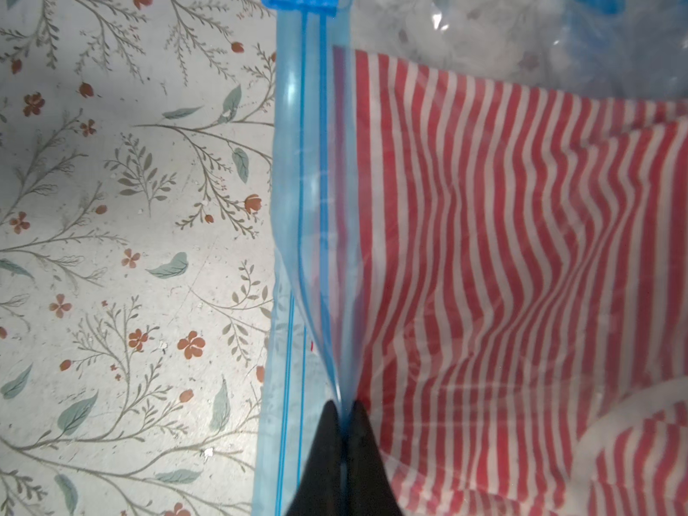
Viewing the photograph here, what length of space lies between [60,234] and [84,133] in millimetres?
68

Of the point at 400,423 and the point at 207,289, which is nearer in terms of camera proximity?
the point at 400,423

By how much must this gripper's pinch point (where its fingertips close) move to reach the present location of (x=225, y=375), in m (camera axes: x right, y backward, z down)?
(-0.077, -0.089, 0.019)

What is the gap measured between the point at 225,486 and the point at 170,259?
13.6 cm

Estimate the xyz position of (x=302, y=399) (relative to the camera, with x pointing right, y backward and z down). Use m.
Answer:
(-0.025, -0.180, 0.081)

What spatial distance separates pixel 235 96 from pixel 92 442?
22.8cm

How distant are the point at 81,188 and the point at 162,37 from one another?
0.375 feet

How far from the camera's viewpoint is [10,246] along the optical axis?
19.8 centimetres

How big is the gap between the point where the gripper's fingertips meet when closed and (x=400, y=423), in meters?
0.087

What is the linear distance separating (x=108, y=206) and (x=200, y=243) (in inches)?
2.69

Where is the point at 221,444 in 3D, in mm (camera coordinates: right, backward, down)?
(-75, -181, 107)

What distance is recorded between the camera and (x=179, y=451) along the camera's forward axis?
0.182m

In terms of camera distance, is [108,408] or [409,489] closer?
[409,489]

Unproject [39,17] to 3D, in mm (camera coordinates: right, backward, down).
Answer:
(-222, -213, -164)

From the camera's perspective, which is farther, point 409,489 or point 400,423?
point 400,423

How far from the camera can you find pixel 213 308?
189 mm

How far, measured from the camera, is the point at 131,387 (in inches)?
7.35

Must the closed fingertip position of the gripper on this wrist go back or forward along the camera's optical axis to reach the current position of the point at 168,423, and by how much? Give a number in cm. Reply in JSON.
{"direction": "forward", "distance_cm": 8.8}

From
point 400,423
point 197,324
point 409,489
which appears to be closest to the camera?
point 409,489

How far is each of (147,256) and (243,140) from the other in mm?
96

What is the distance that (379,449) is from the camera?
0.075 meters

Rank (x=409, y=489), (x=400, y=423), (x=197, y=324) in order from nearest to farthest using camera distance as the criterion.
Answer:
1. (x=409, y=489)
2. (x=400, y=423)
3. (x=197, y=324)

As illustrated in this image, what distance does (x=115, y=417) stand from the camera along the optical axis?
7.30 inches

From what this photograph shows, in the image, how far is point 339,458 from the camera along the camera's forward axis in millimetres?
73

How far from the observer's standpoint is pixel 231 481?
17.9 cm

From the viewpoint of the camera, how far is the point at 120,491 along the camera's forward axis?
0.596ft

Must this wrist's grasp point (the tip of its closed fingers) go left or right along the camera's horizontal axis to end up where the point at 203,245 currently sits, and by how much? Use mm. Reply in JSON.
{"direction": "left", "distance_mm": 95}
